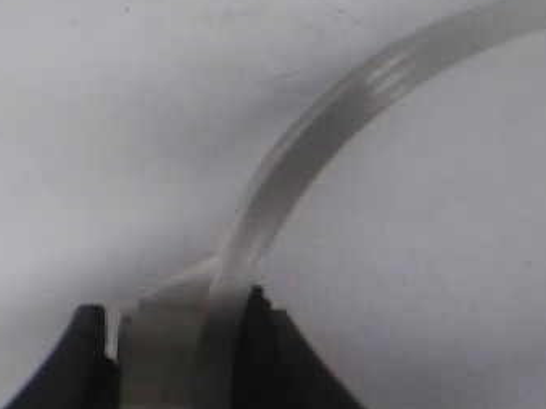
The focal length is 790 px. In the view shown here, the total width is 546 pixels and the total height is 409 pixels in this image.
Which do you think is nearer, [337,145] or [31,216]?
[337,145]

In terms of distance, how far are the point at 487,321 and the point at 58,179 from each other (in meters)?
0.115

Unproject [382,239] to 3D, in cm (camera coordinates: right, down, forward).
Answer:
(2.8, 0.9, 20.7)

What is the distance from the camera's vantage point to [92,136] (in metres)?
0.199

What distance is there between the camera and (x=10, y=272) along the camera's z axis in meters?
0.198

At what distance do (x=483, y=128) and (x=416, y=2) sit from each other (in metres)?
0.037

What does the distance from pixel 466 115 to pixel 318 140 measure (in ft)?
0.292

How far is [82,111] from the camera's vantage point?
0.653ft

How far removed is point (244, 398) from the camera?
0.392 feet

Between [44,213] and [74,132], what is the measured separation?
0.073 ft

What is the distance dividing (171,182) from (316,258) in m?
0.042

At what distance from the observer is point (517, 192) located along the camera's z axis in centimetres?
21.1

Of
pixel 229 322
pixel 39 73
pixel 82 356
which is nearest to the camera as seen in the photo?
pixel 82 356

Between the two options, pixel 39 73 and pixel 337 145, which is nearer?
pixel 337 145

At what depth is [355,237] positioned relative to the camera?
20.7 cm

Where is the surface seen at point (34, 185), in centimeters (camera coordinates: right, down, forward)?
(-6.1, -0.5, 19.8)

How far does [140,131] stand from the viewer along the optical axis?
0.200 metres

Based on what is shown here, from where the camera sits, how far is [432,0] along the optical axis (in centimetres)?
20.7

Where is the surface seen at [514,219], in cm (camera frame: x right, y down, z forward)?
(6.1, 0.4, 21.1)

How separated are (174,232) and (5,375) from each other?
0.187 feet

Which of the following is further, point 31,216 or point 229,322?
point 31,216

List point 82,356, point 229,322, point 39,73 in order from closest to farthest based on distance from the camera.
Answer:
point 82,356, point 229,322, point 39,73

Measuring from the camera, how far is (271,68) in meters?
0.203
